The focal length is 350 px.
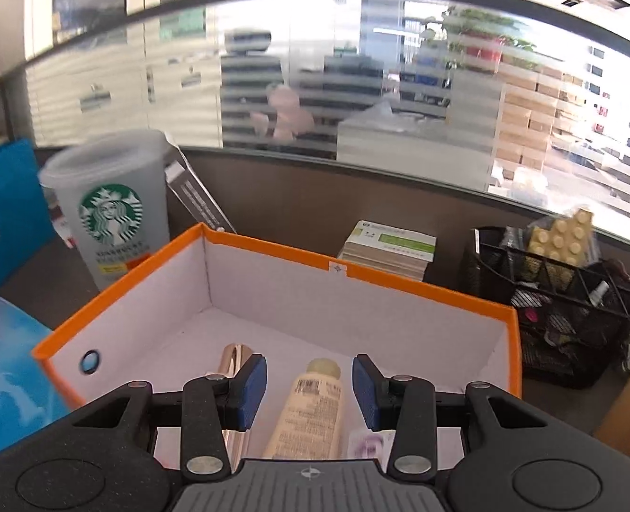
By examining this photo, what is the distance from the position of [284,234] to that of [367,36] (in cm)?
26.3

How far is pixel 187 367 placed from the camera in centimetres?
29.8

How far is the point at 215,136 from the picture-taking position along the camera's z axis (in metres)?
0.438

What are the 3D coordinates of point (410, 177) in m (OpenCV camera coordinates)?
(0.102, -0.085, 0.366)

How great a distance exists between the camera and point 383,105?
34.4cm

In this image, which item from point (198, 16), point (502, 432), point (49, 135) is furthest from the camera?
point (49, 135)

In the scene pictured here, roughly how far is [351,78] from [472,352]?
0.952 ft

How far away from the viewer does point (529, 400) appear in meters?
0.274

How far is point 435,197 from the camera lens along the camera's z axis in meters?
0.361

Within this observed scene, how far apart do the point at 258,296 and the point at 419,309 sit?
150mm

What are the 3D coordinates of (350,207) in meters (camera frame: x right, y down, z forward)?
(0.041, -0.056, 0.406)

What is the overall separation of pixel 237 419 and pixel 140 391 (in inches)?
1.04

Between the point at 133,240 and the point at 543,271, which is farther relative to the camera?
the point at 133,240

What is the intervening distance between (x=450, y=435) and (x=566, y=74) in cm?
34.9

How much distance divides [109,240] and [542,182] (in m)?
0.462

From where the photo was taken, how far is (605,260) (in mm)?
293

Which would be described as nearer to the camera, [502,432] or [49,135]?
[502,432]

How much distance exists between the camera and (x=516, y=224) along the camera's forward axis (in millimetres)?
336

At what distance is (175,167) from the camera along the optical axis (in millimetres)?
344

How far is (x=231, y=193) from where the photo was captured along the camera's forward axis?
0.457 meters

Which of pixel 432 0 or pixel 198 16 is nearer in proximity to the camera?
pixel 432 0

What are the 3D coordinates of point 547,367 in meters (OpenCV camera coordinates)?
(0.235, 0.108, 0.288)

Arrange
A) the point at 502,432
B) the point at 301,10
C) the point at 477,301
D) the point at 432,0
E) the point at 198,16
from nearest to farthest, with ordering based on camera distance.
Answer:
the point at 502,432
the point at 477,301
the point at 432,0
the point at 301,10
the point at 198,16
